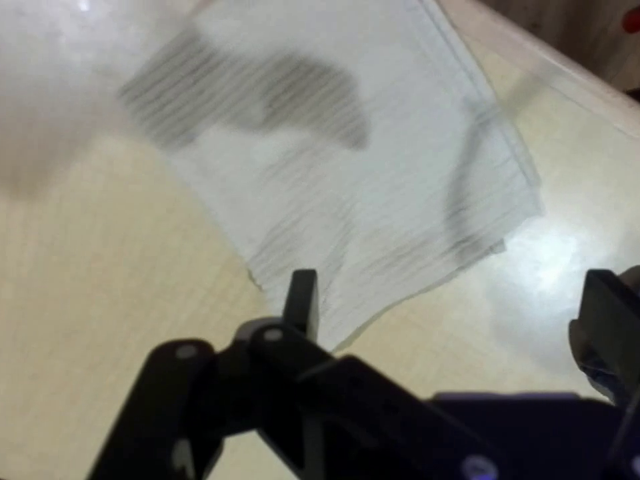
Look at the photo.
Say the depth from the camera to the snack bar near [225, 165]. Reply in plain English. This image doesn't seem to have a snack bar in it.
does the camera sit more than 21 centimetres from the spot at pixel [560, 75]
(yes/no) yes
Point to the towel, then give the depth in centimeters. [391, 174], 31.2 centimetres
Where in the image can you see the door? I can't find the door in this picture.
